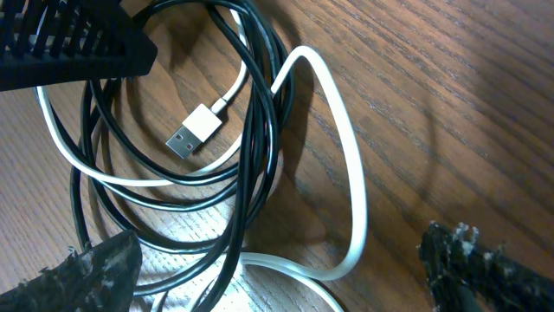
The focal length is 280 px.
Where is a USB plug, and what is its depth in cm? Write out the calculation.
Location: (202, 122)
Endpoints: (173, 151), (212, 113)
Span in the image = √((212 - 173)² + (151 - 113)²) = 54 px
Actual span ≈ 2.7 cm
Depth = focal length · actual span / span in the image = 280 · 2.7 / 54 = 14.0 cm
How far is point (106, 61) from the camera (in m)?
0.12
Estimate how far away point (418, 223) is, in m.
0.11
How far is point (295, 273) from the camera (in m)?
0.12
